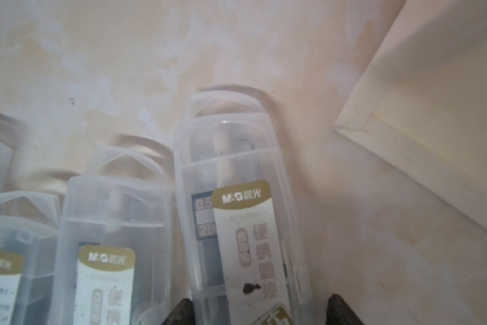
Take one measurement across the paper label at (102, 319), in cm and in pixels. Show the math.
Real size ≈ 2.2 cm
Edge pixels: (73, 317), (129, 322)
Size in pixels = √((129 - 73)² + (322 - 317)²) = 56 px
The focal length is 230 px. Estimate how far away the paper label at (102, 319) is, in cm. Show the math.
Depth = focal length × real size / size in pixels = 230 × 2.2 / 56 = 9.0 cm
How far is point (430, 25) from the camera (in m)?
0.097
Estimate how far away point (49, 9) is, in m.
0.112
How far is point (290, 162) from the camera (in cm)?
10.2
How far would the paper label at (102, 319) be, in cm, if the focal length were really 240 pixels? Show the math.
Depth = focal length × real size / size in pixels = 240 × 2.2 / 56 = 9.4 cm
